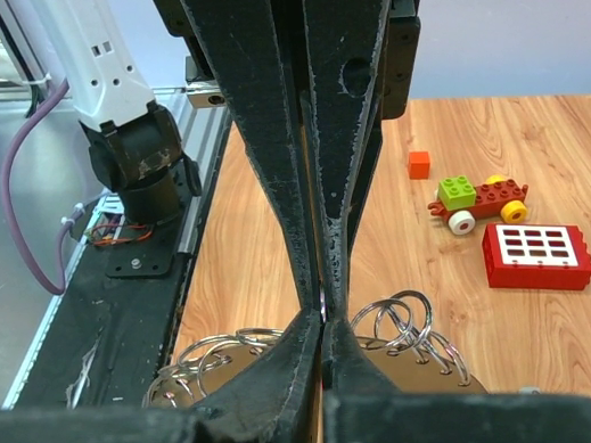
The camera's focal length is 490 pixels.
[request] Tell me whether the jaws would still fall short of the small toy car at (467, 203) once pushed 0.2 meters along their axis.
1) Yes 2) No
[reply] 1) Yes
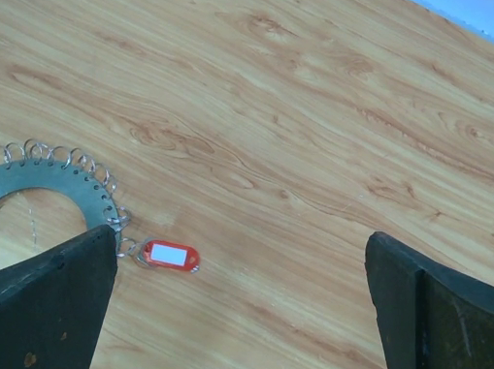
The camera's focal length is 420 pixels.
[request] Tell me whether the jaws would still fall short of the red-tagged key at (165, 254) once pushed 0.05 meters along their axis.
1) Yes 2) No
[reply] 1) Yes
